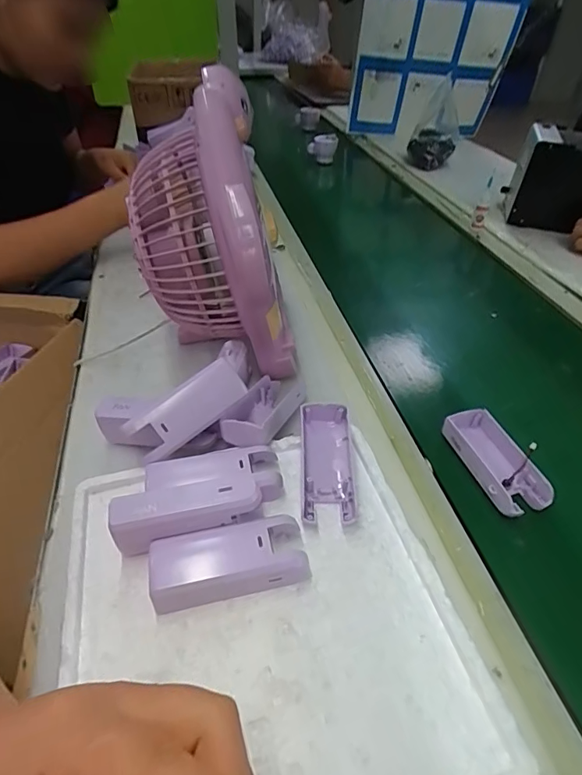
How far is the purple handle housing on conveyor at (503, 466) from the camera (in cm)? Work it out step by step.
Endpoints: (456, 413), (540, 511)
Physical size ≈ 11.9 cm
Apparent size = √((540 − 456)² + (511 − 413)²) = 129 px
Focal length ≈ 460 px
Depth = focal length × physical size ÷ apparent size = 460 × 11.9 ÷ 129 = 42.4 cm
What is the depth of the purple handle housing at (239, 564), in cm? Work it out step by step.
Endpoints: (149, 591), (306, 554)
Physical size ≈ 11.6 cm
Apparent size = √((306 − 149)² + (591 − 554)²) = 161 px
Depth = focal length × physical size ÷ apparent size = 460 × 11.6 ÷ 161 = 33.1 cm
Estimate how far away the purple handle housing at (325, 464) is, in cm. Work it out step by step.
Endpoints: (314, 403), (315, 524)
Physical size ≈ 10.3 cm
Apparent size = √((315 − 314)² + (524 − 403)²) = 121 px
Depth = focal length × physical size ÷ apparent size = 460 × 10.3 ÷ 121 = 39.2 cm
